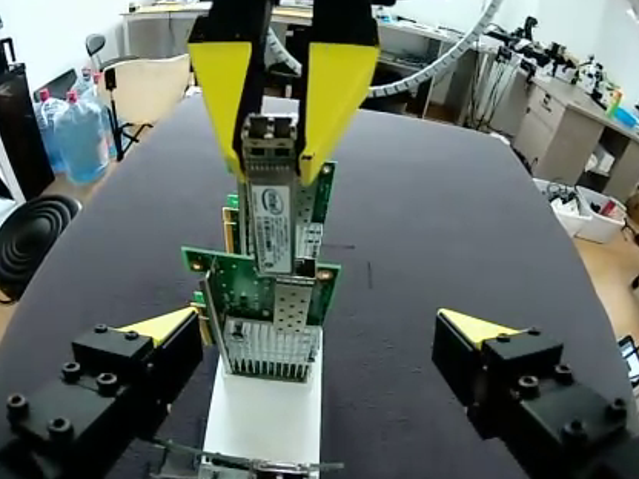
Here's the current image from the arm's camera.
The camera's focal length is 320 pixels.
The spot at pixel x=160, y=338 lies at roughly 8.3cm from the camera.
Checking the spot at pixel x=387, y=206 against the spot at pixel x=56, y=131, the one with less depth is the spot at pixel x=387, y=206.
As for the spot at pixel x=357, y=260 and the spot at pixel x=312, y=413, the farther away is the spot at pixel x=357, y=260.
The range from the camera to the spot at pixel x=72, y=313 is 23.0cm.
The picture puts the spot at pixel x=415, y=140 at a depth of 54.3cm.
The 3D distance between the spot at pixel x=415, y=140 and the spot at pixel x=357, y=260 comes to 31.8cm.
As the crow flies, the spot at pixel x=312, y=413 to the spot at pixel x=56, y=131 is 181.6cm.
